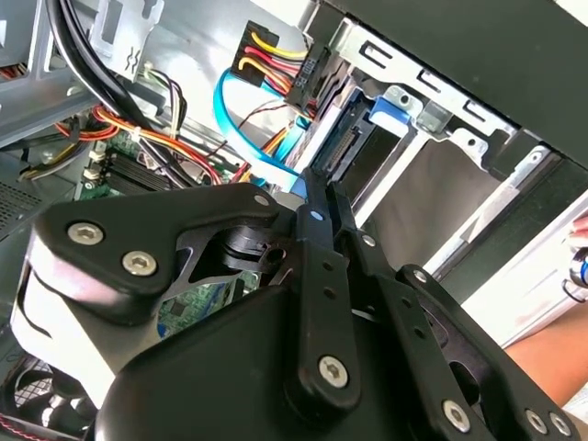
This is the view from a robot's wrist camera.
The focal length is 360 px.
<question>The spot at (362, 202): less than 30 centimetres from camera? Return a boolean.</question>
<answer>true</answer>
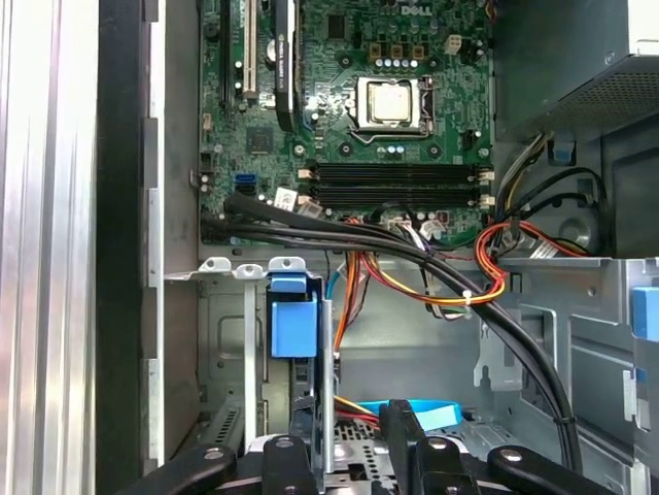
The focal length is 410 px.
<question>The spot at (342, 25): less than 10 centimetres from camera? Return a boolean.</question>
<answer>false</answer>
